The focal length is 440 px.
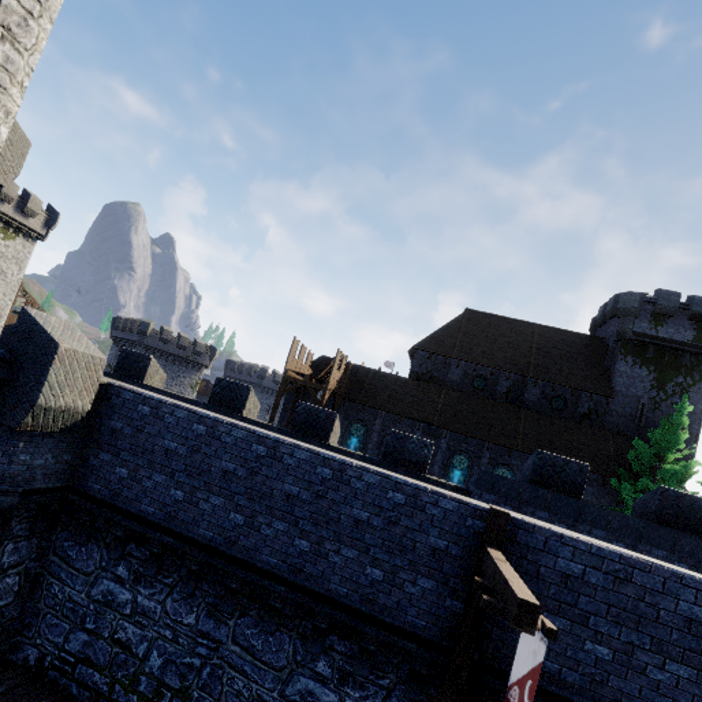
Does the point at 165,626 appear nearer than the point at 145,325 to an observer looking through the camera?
Yes

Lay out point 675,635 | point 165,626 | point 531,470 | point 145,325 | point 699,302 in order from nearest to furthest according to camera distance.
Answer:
point 675,635 → point 165,626 → point 531,470 → point 699,302 → point 145,325

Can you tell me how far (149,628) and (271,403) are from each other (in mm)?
62315

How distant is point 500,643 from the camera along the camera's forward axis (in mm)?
7664

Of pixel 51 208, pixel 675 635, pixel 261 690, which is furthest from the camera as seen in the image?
pixel 51 208

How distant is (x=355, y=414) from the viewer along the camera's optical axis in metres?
34.4

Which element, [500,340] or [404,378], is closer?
[404,378]

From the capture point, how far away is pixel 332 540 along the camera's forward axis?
847 cm

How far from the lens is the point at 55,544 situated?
32.6 feet

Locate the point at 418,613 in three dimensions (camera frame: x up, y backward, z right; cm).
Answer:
(-490, -793, 123)

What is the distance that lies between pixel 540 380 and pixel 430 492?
30.2 m

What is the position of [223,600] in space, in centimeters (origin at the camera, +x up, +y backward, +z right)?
(-533, -886, -274)

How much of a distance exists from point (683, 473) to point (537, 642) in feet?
86.8

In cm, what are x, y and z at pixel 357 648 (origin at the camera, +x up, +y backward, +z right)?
(-593, -839, 10)

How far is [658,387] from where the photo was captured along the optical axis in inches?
1349

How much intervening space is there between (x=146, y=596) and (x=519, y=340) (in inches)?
1382

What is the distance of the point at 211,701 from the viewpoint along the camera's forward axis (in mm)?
8563

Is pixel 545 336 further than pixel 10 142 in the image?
Yes

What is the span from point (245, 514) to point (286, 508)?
907 mm

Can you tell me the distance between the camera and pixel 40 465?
345 inches

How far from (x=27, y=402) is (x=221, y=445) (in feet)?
12.3

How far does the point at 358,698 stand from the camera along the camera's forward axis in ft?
26.8

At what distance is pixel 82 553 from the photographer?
32.0 feet
